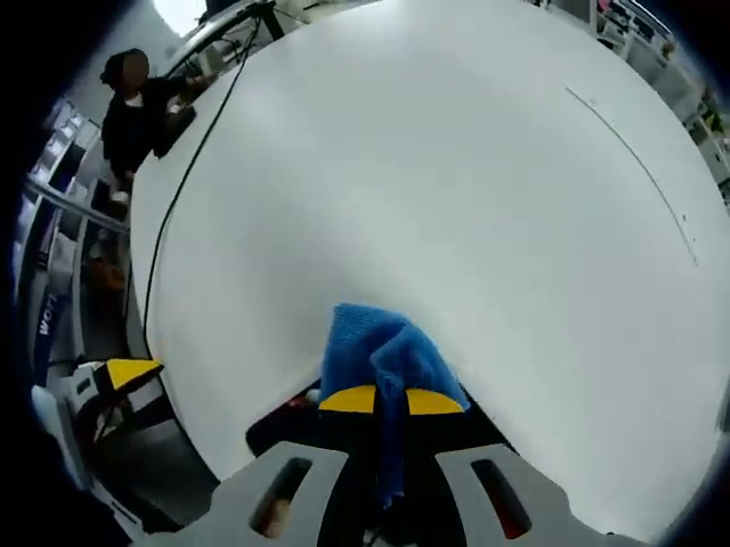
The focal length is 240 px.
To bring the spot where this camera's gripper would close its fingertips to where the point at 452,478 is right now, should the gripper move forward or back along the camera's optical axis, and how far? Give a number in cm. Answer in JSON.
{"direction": "back", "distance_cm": 8.2}

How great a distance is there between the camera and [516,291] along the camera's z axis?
13.6cm

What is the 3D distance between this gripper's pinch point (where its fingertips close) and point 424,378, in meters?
0.023

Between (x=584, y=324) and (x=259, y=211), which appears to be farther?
(x=259, y=211)

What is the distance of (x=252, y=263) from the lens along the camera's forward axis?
0.540 ft

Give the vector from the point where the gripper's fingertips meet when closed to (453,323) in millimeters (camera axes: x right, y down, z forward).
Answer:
(32, -29, 10)

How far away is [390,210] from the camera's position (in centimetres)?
15.6

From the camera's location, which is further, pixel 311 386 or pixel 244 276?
pixel 244 276

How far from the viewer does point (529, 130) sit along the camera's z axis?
0.504 ft

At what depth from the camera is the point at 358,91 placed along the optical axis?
184 millimetres

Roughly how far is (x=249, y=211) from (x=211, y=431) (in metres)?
0.203

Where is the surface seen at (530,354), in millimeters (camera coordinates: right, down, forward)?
(96, 48, 127)

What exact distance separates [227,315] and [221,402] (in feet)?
0.253

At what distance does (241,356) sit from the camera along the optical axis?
15.4 centimetres

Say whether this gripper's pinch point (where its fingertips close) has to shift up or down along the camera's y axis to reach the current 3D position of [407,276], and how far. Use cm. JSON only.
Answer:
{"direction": "up", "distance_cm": 5.7}

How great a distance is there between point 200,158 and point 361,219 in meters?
0.237

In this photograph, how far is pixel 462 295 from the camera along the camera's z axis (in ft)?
0.460

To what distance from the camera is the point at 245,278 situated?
0.163 m

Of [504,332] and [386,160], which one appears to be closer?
[504,332]

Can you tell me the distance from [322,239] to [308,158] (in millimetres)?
76

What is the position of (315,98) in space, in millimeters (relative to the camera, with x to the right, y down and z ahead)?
(-67, -186, 190)

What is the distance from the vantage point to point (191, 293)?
171mm

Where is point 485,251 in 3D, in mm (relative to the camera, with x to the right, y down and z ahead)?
(67, -18, 143)

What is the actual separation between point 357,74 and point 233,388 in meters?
0.324
